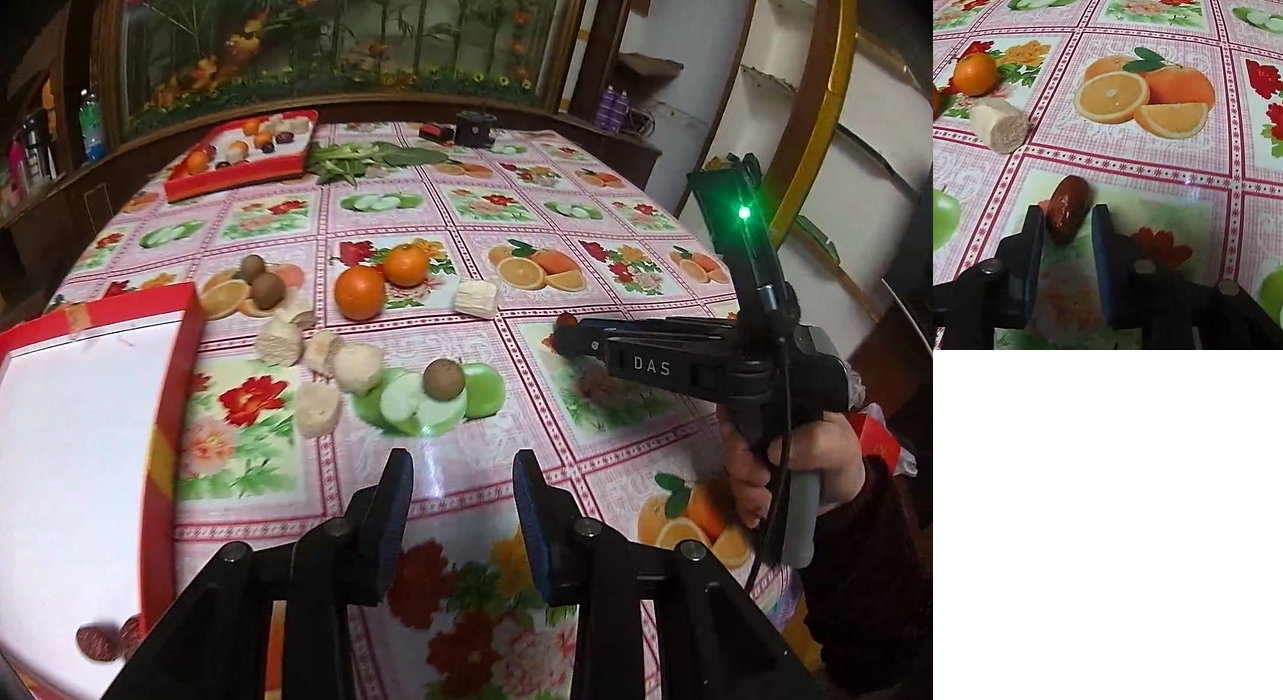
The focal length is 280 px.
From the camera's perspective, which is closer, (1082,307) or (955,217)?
(1082,307)

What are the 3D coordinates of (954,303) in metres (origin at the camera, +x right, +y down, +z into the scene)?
(-0.038, 0.035, 0.059)

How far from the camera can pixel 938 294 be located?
0.066 meters

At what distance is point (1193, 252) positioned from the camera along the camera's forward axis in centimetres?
12.2

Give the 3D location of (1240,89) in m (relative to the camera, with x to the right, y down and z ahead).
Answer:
(0.093, -0.055, 0.170)

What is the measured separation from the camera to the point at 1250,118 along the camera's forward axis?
6.16 inches

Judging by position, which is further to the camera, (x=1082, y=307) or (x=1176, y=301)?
(x=1082, y=307)

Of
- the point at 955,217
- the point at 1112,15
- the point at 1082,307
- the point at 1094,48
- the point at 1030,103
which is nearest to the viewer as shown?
the point at 1082,307

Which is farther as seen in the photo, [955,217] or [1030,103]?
[1030,103]

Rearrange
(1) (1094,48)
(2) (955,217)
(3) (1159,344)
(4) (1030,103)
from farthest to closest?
1. (1) (1094,48)
2. (4) (1030,103)
3. (2) (955,217)
4. (3) (1159,344)

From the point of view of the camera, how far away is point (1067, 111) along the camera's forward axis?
0.552ft

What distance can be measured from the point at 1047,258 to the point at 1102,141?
7.0 cm

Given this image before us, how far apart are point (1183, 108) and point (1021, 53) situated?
0.447ft

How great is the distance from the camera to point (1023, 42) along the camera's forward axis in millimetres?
212

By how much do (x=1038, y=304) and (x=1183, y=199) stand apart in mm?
83

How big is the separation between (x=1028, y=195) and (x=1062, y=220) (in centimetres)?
2.9

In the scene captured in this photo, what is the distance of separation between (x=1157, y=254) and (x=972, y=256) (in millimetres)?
89

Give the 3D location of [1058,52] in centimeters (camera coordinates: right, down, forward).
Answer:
(-3.7, -9.5, 19.9)

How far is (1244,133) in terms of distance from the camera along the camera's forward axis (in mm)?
151

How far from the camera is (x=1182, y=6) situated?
0.742ft

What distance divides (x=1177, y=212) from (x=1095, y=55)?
0.129m

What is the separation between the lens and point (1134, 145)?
152mm

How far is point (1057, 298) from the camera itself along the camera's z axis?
0.114 m
